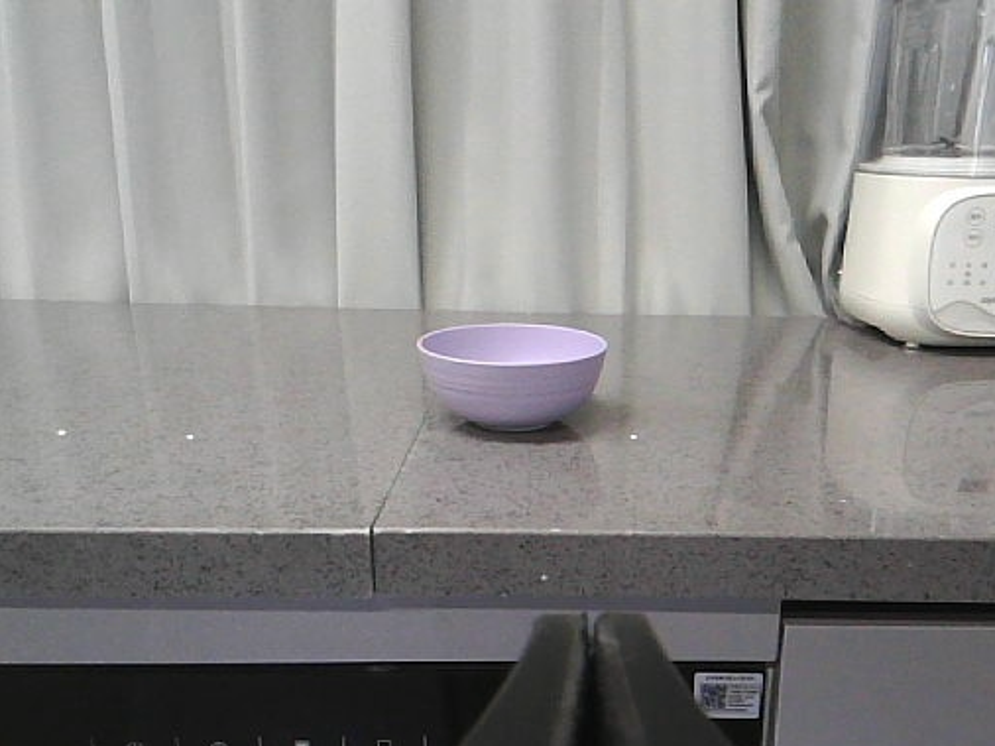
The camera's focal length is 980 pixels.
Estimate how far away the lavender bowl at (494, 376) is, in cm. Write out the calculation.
Real span ~ 11.8 cm
Edge pixels: (425, 376), (598, 376)
Apparent span = 598 - 425 = 173 px
Depth = focal length * real span / apparent span = 980 * 11.8 / 173 = 66.8 cm
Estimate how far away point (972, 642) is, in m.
0.57
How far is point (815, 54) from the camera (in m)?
1.10
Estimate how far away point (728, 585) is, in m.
0.54
